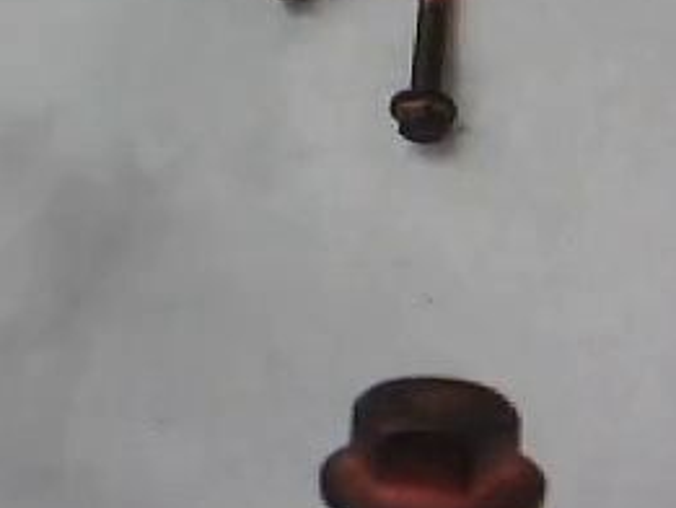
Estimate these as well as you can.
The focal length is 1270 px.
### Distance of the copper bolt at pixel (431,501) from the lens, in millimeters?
102 mm

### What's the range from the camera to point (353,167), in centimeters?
36.6 cm

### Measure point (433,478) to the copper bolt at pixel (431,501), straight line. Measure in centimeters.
0.2 cm

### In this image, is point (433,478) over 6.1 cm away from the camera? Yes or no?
yes

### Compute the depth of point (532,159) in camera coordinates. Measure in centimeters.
34.6 cm

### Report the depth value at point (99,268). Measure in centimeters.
38.4 cm

